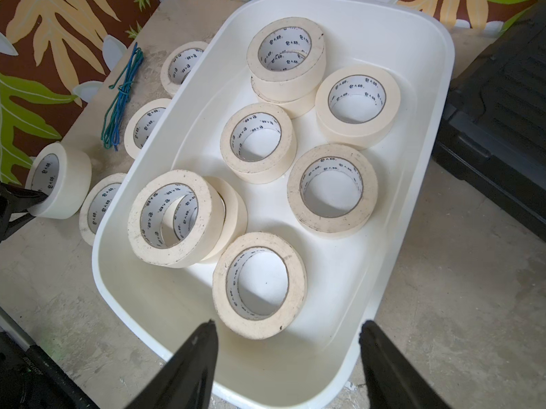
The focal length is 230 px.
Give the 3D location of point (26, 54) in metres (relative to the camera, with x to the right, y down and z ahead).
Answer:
(-0.468, -0.267, 0.462)

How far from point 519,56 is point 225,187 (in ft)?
1.26

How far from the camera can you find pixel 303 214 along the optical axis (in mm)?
292

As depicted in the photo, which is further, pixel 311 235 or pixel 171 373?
pixel 311 235

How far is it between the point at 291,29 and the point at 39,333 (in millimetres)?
589

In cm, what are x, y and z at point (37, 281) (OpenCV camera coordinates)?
(-39.9, 12.2, 41.2)

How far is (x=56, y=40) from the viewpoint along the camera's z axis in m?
0.49

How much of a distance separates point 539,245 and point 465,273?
3.50 inches

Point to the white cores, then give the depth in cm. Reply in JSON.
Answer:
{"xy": [349, 85], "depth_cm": 35.4}

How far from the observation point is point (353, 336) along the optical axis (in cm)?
19.8

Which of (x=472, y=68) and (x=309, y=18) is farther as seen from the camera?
(x=309, y=18)

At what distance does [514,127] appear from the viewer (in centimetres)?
22.7

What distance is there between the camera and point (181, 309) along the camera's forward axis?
308 mm

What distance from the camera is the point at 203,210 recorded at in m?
0.29

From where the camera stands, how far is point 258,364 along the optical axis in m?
0.25

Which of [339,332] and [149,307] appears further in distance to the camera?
[149,307]

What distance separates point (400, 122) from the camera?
33.1cm

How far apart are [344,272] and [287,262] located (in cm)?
7.9
